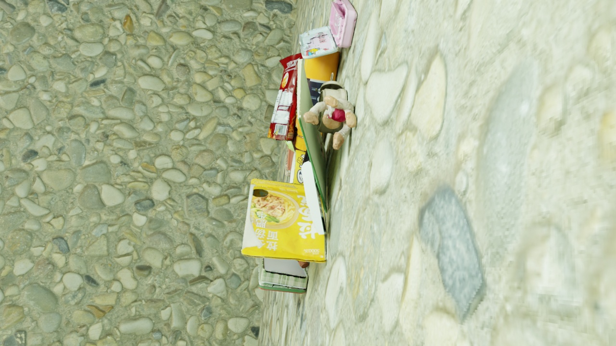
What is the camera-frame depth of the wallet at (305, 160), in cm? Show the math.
Edge pixels: (304, 155), (319, 195)
True span parallel to the image plane: about 9.1 cm
Span in the image = sqrt((319 - 304)^2 + (195 - 155)^2) = 43 px
Focal length: about 440 px
Distance from the camera = focal length * true span / span in the image = 440 * 9.1 / 43 = 93.1 cm
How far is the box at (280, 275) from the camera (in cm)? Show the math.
Edge pixels: (258, 272), (308, 278)
True span parallel to the image plane: about 12.8 cm
Span in the image = sqrt((308 - 258)^2 + (278 - 272)^2) = 50 px
Distance from the camera = focal length * true span / span in the image = 440 * 12.8 / 50 = 112.6 cm
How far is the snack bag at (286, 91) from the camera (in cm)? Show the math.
Edge pixels: (295, 54), (281, 140)
True span parallel to the image plane: about 21.0 cm
Span in the image = sqrt((295 - 281)^2 + (140 - 54)^2) = 87 px
Distance from the camera = focal length * true span / span in the image = 440 * 21.0 / 87 = 106.2 cm
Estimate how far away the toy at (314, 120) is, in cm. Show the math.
Edge pixels: (304, 113), (340, 147)
True span parallel to the image plane: about 8.6 cm
Span in the image = sqrt((340 - 304)^2 + (147 - 113)^2) = 50 px
Distance from the camera = focal length * true span / span in the image = 440 * 8.6 / 50 = 75.7 cm
